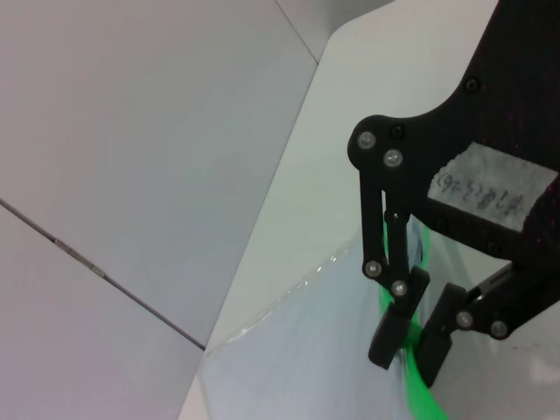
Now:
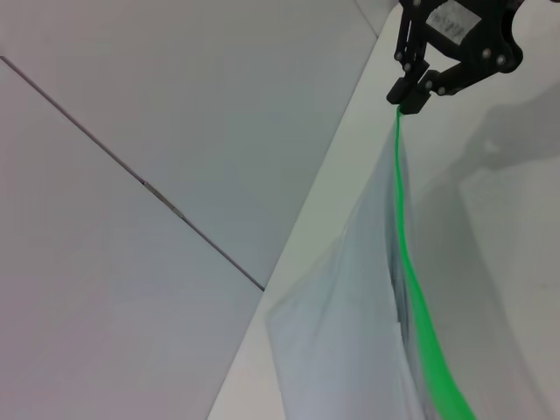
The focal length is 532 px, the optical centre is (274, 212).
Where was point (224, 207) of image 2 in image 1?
[154, 259]
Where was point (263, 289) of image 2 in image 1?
[204, 347]
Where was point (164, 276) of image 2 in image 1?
[83, 348]
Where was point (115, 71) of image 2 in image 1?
[15, 112]
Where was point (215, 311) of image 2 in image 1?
[147, 380]
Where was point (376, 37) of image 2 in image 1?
[316, 63]
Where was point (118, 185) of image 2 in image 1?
[21, 246]
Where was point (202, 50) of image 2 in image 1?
[122, 84]
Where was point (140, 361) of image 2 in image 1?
out of view
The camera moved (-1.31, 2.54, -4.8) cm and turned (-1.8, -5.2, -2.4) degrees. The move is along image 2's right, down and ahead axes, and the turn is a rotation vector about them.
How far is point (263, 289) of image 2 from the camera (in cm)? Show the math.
Same point in image 1: (204, 347)
Lens distortion: small
Without the rotation = (204, 347) rotated by (1.8, 5.2, 2.4) degrees = (248, 326)
Parallax in y = 326 - 289 = 37 px
Pixels from centre = 326 - 212 = 114 px
Depth = (focal length * move down - pixels from centre * move ahead) / parallax = (532 * 2.54 - 114 * (-4.8)) / 37 = (1351.28 - (-547.2)) / 37 = 1898.48 / 37 = 51.3 cm
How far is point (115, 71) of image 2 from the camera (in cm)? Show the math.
Same point in image 1: (15, 112)
Lens distortion: small
Without the rotation = (15, 112) rotated by (1.8, 5.2, 2.4) degrees = (75, 89)
Parallax in x = 75 - 115 = -40 px
Pixels from centre = 75 - 274 = -199 px
Depth = (focal length * move right - pixels from centre * move ahead) / parallax = (532 * (-1.31) - (-199) * (-4.8)) / (-40) = (-696.92 - 955.2) / (-40) = -1652.12 / (-40) = 41.3 cm
